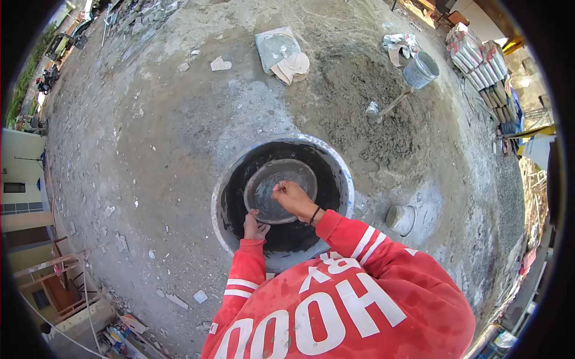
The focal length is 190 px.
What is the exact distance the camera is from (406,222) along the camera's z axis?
124.3cm

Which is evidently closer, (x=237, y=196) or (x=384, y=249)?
(x=384, y=249)

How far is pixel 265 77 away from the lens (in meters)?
1.532

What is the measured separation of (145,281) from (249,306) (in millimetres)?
2350

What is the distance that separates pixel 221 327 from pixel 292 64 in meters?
1.787

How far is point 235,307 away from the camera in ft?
1.266

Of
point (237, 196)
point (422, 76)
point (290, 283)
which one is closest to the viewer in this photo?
point (290, 283)

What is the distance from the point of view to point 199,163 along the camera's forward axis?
4.875ft

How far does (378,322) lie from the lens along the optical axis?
15.6 centimetres

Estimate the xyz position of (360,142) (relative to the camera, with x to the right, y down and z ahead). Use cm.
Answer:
(67.8, -36.3, 146.1)

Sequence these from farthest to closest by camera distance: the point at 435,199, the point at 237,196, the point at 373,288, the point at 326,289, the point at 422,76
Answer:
1. the point at 435,199
2. the point at 422,76
3. the point at 237,196
4. the point at 326,289
5. the point at 373,288

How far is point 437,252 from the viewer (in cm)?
149.0

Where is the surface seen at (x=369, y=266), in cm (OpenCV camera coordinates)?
(19.8, 18.5, 35.1)

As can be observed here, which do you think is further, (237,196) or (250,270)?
(237,196)

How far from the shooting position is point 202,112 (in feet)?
4.961

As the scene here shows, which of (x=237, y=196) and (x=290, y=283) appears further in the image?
(x=237, y=196)

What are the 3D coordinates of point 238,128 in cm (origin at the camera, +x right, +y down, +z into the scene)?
(-37.4, -48.5, 151.7)

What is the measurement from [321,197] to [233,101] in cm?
120.5

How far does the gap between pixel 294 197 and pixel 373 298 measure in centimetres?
28.5

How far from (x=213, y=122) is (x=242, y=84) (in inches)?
18.15

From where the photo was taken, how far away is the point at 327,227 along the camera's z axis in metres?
0.394

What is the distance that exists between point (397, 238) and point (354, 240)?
4.890 ft

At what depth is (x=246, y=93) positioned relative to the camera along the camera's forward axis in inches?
60.64
